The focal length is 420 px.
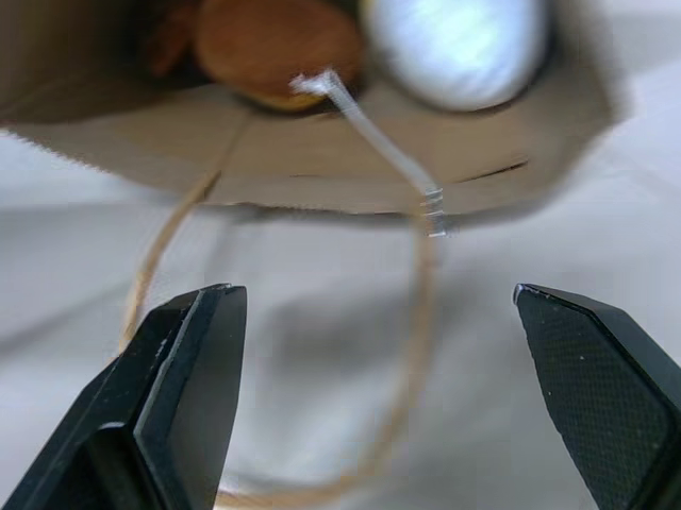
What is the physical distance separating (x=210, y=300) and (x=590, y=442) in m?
0.072

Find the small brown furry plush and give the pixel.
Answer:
(271, 44)

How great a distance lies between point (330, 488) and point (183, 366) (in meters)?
0.067

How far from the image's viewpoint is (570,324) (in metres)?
0.079

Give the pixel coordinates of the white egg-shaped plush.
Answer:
(458, 48)

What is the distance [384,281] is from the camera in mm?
143

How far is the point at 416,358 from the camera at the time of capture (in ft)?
0.415

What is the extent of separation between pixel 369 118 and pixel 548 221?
0.086 m

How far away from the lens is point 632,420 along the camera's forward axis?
0.204ft

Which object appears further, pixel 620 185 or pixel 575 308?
pixel 620 185

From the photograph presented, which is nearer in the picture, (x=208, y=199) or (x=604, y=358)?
(x=604, y=358)

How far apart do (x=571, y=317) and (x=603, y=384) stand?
1.3 cm

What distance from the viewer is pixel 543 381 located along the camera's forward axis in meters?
0.090

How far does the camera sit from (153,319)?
0.235 ft

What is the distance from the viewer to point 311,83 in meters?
0.180

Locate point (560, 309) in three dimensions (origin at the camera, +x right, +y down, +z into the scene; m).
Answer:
(0.044, 0.011, 0.082)

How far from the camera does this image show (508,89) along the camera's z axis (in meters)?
0.172

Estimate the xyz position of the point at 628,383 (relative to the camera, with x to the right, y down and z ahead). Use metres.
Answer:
(0.045, 0.020, 0.063)
